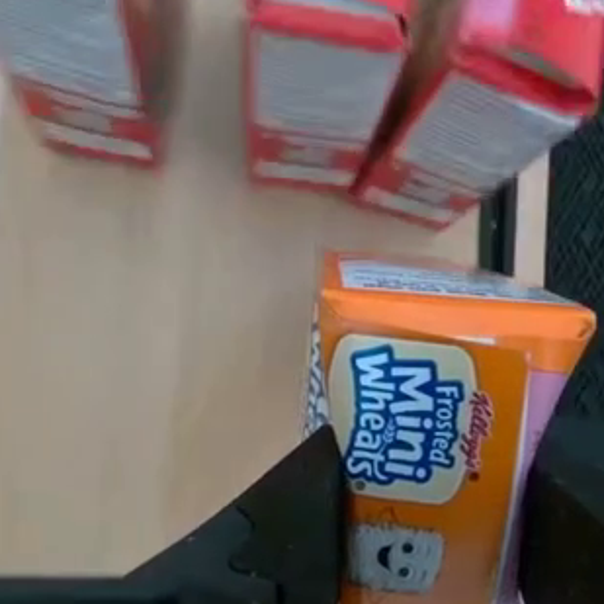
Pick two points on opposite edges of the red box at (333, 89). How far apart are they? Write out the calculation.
True size ≈ 4.1 cm
Opposite edges: (246, 86), (392, 91)
Apparent size = sqrt((392 - 246)^2 + (91 - 86)^2) = 146 px
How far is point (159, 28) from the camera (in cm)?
19.5
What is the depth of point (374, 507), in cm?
8.9
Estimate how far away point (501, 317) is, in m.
0.086
